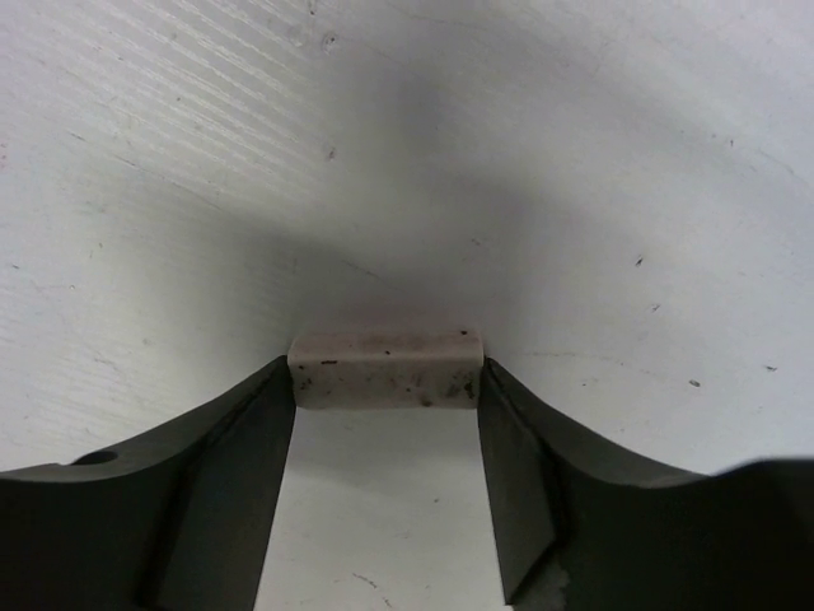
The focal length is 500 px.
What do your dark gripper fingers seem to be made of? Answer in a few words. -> Black plastic or rubber
I'm about to grab the grey eraser at pixel (386, 369). How wide is it? -> 22 millimeters
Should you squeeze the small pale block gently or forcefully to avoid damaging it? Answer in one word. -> Gently
Tell me the actual length of the grey eraser at pixel (386, 369). -> 51 millimeters
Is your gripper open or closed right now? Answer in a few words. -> Closed on a small block
